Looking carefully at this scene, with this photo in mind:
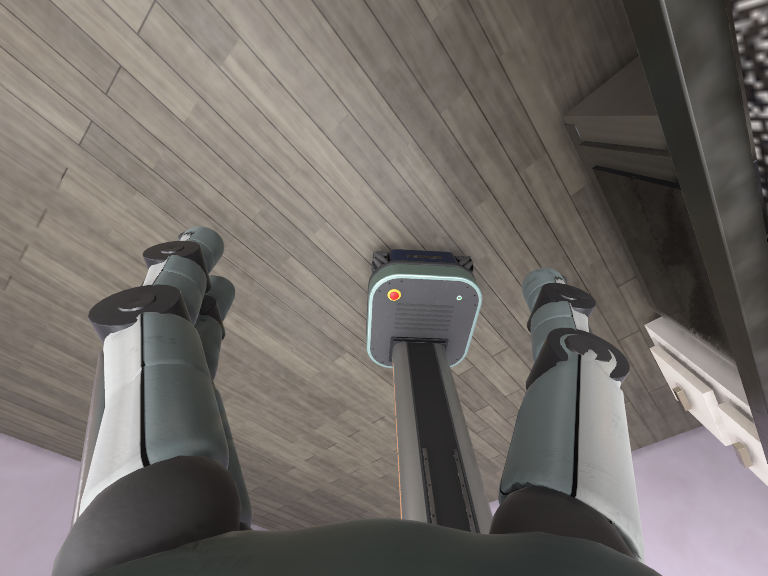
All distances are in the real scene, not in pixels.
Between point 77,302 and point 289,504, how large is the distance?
2.161 metres

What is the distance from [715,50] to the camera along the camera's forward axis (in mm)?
189

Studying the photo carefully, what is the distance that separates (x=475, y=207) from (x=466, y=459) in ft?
2.816

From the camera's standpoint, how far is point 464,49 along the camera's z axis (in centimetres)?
85.4

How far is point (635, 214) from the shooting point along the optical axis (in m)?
0.867

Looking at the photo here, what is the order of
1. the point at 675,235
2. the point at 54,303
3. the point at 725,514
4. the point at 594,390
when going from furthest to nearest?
the point at 725,514 → the point at 54,303 → the point at 675,235 → the point at 594,390

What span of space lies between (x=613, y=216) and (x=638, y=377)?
115.8 centimetres

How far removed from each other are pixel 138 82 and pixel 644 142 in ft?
4.780

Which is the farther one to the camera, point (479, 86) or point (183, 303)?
point (479, 86)

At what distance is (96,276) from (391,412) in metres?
1.636

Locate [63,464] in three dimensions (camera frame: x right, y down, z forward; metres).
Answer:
(-2.205, 1.214, 1.937)

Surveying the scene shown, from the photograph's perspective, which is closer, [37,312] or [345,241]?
[345,241]

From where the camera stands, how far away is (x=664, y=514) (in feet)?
5.709

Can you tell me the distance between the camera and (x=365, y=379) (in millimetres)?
1601

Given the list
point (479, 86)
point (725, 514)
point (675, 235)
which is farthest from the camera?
point (725, 514)

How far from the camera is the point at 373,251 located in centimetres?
119.3

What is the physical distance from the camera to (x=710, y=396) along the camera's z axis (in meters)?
1.125

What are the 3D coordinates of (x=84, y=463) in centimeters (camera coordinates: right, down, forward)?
(-4.7, 2.7, 4.4)

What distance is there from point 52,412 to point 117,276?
126.6 cm

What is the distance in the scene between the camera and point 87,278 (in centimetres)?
124.3

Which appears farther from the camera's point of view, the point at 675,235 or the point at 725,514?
the point at 725,514

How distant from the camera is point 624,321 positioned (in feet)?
4.615

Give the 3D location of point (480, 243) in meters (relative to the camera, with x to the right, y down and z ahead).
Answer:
(0.405, -0.187, 1.181)
